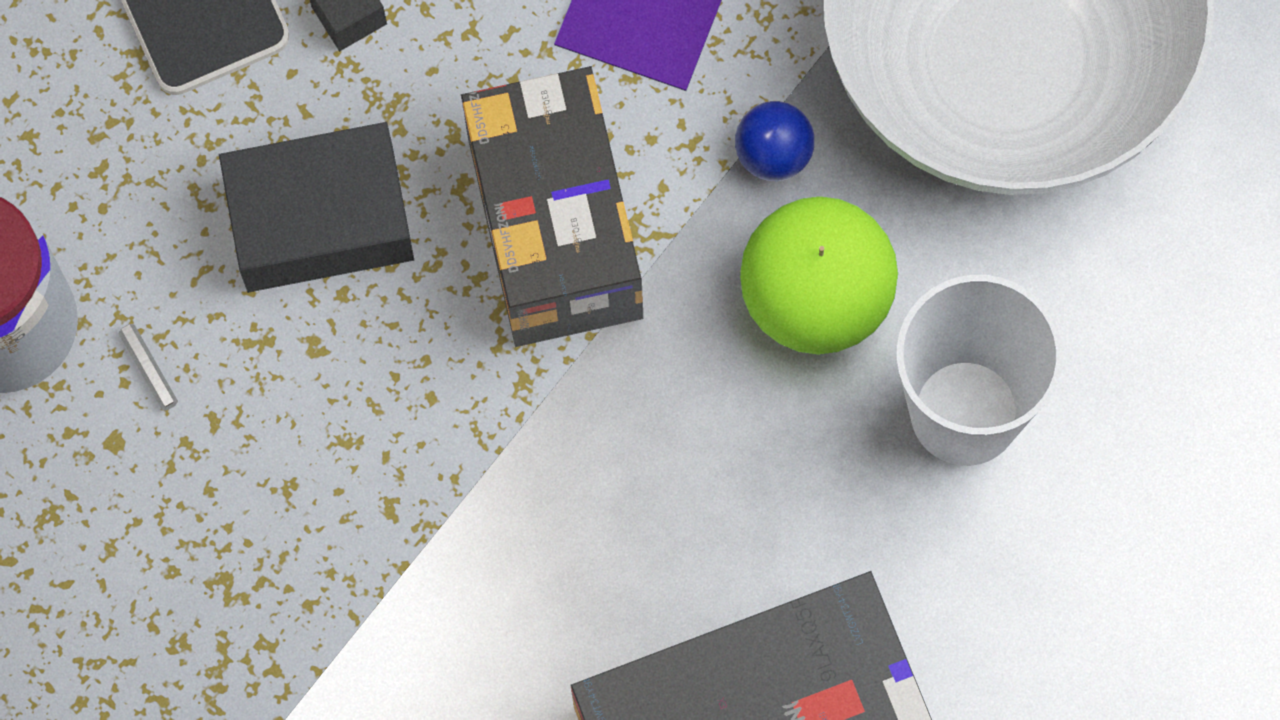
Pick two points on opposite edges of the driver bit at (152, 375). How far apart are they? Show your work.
True size ≈ 4.9 cm
Edge pixels: (124, 326), (171, 407)
Size in the image = √((171 - 124)² + (407 - 326)²) = 94 px
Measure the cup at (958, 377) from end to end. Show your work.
True size ≈ 9.1 cm
Edge pixels: (914, 429), (1032, 294)
Size in the image = √((1032 - 914)² + (429 - 294)²) = 179 px
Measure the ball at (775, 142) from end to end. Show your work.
True size ≈ 4.0 cm
Edge pixels: (775, 101), (775, 180)
Size in the image = 180 - 101 = 79 px
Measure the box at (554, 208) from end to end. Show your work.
True size ≈ 13.0 cm
Edge pixels: (525, 80), (582, 332)
Size in the image = √((582 - 525)² + (332 - 80)²) = 258 px
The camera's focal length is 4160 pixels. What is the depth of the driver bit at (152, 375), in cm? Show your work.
Depth = focal length × true size / size in the image = 4160 × 4.9 / 94 = 216.9 cm
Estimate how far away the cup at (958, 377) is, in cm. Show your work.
Depth = focal length × true size / size in the image = 4160 × 9.1 / 179 = 211.5 cm
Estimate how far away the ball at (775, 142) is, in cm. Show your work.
Depth = focal length × true size / size in the image = 4160 × 4.0 / 79 = 210.6 cm
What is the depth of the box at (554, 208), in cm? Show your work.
Depth = focal length × true size / size in the image = 4160 × 13.0 / 258 = 209.6 cm
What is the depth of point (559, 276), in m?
2.028
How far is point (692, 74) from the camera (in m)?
2.129
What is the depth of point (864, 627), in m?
1.992
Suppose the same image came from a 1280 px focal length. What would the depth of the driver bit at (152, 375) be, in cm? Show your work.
Depth = focal length × true size / size in the image = 1280 × 4.9 / 94 = 66.7 cm
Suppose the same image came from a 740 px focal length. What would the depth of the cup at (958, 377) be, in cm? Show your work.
Depth = focal length × true size / size in the image = 740 × 9.1 / 179 = 37.6 cm
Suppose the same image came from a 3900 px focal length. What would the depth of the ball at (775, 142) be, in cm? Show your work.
Depth = focal length × true size / size in the image = 3900 × 4.0 / 79 = 197.5 cm
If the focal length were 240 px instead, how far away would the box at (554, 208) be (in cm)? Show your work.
Depth = focal length × true size / size in the image = 240 × 13.0 / 258 = 12.1 cm
